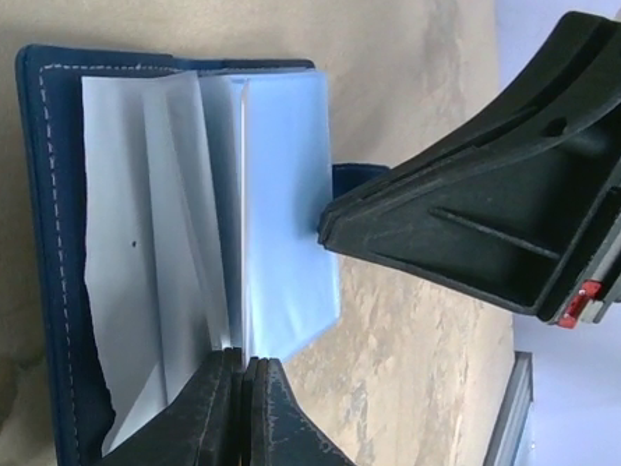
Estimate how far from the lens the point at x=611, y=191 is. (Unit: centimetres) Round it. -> 20 centimetres.
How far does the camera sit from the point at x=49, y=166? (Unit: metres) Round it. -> 0.13 metres.
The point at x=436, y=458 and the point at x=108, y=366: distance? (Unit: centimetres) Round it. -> 36 centimetres.
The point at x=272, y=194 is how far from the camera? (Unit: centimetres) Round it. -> 19 centimetres.
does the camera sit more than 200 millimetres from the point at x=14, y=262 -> No.
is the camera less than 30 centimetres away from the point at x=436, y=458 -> No.
